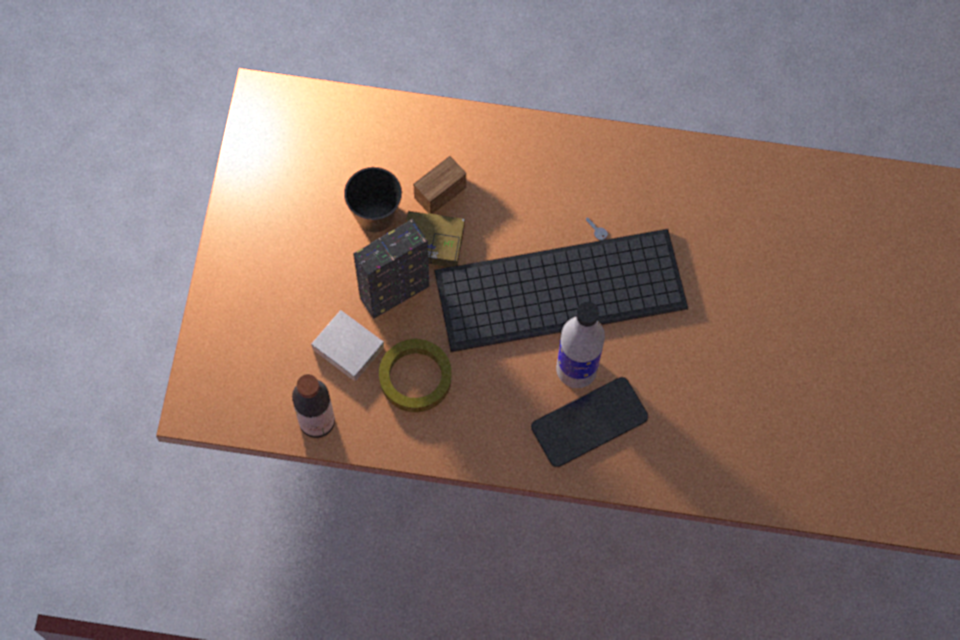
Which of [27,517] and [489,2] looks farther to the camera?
[489,2]

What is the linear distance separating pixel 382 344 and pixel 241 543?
852 mm

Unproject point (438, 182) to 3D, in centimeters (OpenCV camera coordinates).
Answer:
(-6.2, -20.5, 254.5)

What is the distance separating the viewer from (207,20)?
3.58 m

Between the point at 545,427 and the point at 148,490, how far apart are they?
1062 mm

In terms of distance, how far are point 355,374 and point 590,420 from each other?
13.60 inches

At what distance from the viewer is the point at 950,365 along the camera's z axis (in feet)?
8.23

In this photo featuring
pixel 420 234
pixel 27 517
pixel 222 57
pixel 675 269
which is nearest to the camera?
pixel 420 234

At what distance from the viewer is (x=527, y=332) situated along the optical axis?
2503 mm

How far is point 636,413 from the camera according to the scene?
2467 millimetres

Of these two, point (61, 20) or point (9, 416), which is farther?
point (61, 20)

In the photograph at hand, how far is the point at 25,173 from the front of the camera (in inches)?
135.87

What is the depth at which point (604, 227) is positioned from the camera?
2.58m

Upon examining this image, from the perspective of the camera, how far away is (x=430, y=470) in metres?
2.44

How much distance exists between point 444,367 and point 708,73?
4.380ft

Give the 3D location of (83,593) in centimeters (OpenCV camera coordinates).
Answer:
(-73.1, 50.4, 315.0)

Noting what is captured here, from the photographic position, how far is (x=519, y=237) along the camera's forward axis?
257.2 centimetres
